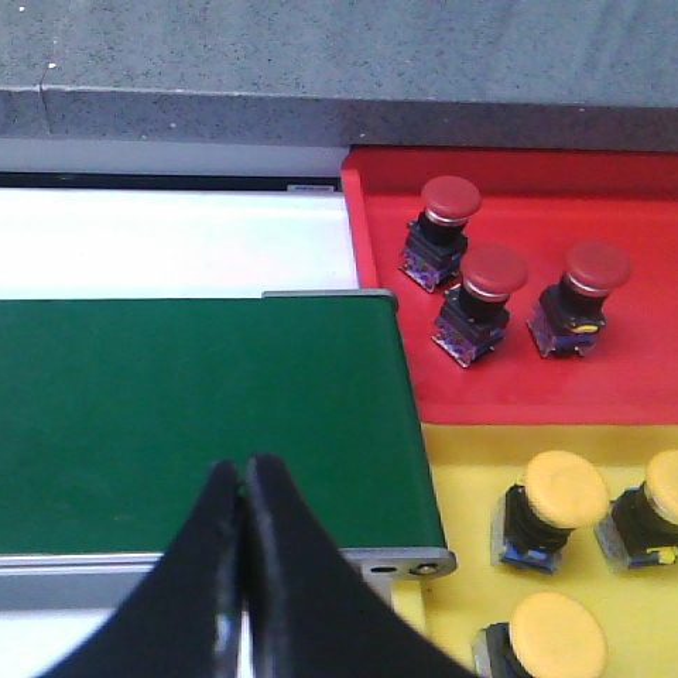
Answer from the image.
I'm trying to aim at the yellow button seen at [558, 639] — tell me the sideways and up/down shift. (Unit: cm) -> The move is 12.2 centimetres to the right and 14.4 centimetres down.
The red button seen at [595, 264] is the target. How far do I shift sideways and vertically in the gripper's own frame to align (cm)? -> The alignment correction needed for the red button seen at [595, 264] in the gripper's frame is 20.0 centimetres to the right and 4.0 centimetres down.
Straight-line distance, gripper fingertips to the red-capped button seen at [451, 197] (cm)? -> Distance is 37.0 centimetres.
